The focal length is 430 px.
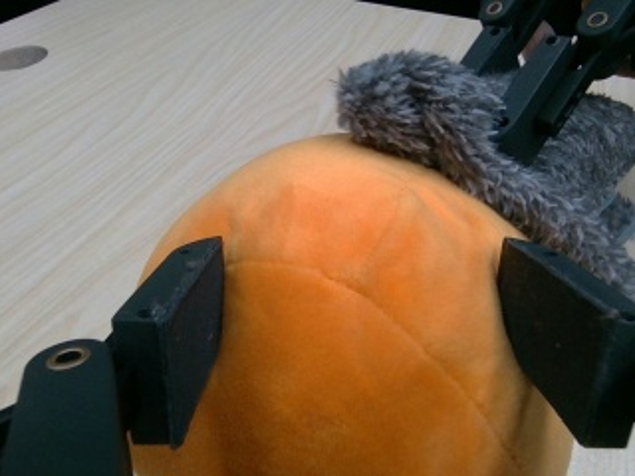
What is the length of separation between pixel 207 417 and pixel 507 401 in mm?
59

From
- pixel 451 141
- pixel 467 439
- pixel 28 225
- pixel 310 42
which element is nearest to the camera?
pixel 467 439

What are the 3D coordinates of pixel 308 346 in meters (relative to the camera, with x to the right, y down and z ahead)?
(-0.002, 0.021, 0.082)

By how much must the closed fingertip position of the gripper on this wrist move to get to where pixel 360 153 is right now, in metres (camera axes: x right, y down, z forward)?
(0.000, -0.030, 0.001)

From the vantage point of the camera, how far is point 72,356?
0.063 meters

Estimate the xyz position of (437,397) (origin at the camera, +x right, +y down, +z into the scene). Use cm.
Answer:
(2.1, 2.8, 7.6)

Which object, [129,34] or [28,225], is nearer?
[28,225]

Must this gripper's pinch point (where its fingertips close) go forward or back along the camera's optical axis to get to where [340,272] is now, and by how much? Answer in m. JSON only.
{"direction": "back", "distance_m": 0.031}

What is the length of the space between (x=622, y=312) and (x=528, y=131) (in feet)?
0.237

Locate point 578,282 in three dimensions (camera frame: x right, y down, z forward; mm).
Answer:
(43, 7, 70)

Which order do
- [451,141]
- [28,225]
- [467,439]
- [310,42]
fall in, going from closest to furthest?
[467,439], [451,141], [28,225], [310,42]

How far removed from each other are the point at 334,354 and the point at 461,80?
8.3cm

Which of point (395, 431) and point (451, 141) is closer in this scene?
point (395, 431)

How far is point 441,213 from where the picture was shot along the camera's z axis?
9.0 centimetres

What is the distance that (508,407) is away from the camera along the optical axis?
0.079 m

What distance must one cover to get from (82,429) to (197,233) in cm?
5.3

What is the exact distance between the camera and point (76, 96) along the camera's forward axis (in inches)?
13.12

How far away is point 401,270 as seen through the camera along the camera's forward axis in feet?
0.270

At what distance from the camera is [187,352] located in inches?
2.83

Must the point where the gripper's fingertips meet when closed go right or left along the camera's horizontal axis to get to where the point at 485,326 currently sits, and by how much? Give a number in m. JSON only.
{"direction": "right", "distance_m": 0.022}

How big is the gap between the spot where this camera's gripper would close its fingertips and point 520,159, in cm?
5.7

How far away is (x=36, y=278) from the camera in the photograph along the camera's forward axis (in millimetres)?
213

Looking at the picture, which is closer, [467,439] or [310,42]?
[467,439]

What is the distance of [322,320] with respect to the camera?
0.082m

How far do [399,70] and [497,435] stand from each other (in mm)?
90

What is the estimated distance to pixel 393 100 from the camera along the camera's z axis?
115 mm
